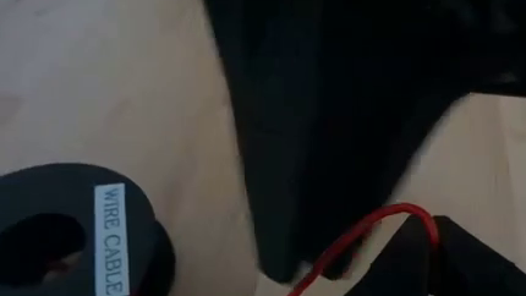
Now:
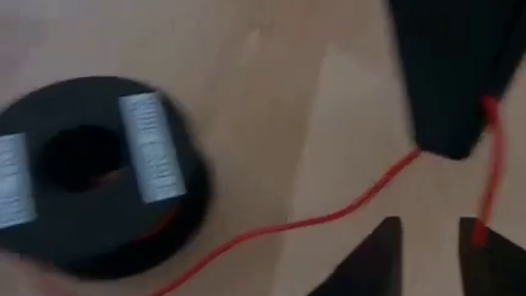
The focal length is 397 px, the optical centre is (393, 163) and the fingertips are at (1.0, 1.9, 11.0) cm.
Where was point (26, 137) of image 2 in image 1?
out of view
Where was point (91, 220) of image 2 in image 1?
out of view
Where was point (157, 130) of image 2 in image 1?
[118, 221]
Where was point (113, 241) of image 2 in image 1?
out of view
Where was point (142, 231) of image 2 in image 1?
out of view
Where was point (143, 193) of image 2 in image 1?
[97, 292]
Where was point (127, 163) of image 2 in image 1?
[86, 254]
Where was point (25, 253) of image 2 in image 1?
out of view
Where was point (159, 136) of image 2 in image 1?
[119, 228]
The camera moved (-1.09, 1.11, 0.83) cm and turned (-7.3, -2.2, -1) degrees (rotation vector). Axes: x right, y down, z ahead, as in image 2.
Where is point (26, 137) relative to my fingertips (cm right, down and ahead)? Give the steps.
In image 1: out of view, so can't triangulate
Estimated depth ≈ 12.7 cm
Right of the camera ≈ -11.9 cm
Down from the camera ≈ -0.8 cm
Offset = (right, down, depth) − fingertips = (-11.9, -0.8, 12.7) − (1.0, 1.9, 11.0) = (-12.9, -2.7, 1.7) cm
Between the fingers? no
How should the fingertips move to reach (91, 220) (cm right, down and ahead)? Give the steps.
In image 1: out of view, so can't triangulate
Estimated depth ≈ 11.9 cm
Right of the camera = (x − centre x) × depth ÷ focal length = (91 − 393) × 11.9 ÷ 397 = -9.1 cm
Down from the camera = (y − centre y) × depth ÷ focal length = (220 − 163) × 11.9 ÷ 397 = 1.7 cm
Offset = (right, down, depth) − fingertips = (-9.1, 1.7, 11.9) − (1.0, 1.9, 11.0) = (-10.1, -0.2, 0.9) cm
Between the fingers? no
